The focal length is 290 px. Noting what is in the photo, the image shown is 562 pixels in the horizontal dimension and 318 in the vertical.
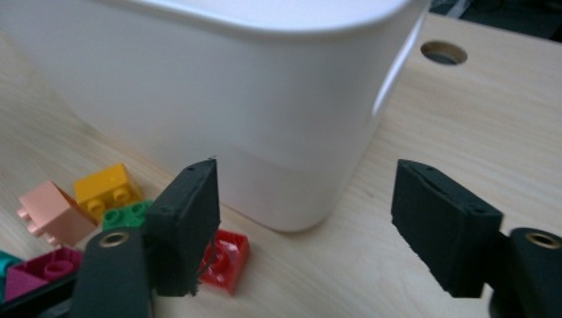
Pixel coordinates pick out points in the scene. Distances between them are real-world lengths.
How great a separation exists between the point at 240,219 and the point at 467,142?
197 millimetres

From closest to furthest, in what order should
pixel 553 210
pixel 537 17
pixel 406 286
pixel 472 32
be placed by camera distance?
pixel 406 286, pixel 553 210, pixel 472 32, pixel 537 17

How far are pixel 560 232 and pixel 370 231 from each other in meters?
0.126

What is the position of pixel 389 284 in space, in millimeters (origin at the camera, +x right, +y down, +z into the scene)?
(66, 76, 174)

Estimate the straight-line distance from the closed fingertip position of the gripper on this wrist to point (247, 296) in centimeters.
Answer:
10.0

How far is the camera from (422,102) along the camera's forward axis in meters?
0.271

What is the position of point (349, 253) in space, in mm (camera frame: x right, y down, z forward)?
(44, 61, 185)

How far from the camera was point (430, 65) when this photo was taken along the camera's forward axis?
1.006ft

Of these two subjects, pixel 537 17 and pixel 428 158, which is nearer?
pixel 428 158

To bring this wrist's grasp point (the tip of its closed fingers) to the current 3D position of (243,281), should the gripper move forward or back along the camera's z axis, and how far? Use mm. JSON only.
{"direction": "forward", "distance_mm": 64}

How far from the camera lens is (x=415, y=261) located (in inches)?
7.16

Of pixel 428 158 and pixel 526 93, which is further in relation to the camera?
pixel 526 93

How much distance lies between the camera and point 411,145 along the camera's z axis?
240mm

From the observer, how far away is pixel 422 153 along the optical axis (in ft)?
0.769

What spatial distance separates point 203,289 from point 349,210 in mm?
109

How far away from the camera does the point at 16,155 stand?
9.48 inches

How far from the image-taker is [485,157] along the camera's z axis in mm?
231

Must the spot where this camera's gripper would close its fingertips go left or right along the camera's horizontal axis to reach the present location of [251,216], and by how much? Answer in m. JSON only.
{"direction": "left", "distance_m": 0.028}

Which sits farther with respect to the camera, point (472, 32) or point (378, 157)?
point (472, 32)

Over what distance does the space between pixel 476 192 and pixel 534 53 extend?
22.3 centimetres

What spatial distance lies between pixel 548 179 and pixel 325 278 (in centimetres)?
18.9

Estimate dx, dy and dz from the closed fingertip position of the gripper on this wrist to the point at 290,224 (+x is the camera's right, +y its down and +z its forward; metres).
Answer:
(-0.002, 0.035, 0.068)

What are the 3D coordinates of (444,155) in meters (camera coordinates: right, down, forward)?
(0.133, -0.002, 0.232)

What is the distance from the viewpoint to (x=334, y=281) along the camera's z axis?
0.575ft

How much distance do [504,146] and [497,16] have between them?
1.902 metres

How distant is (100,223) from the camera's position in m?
0.201

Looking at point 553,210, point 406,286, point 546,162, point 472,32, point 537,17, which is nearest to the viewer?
point 406,286
